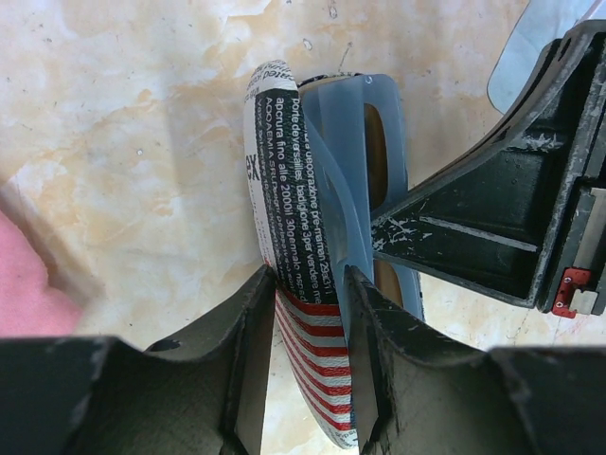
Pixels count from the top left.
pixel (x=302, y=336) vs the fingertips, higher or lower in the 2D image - Lower.
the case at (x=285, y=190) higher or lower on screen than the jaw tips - Higher.
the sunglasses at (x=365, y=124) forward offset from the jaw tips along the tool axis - 0.061 m.
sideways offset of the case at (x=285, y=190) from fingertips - 0.009 m to the left.
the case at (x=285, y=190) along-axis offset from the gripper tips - 0.014 m.
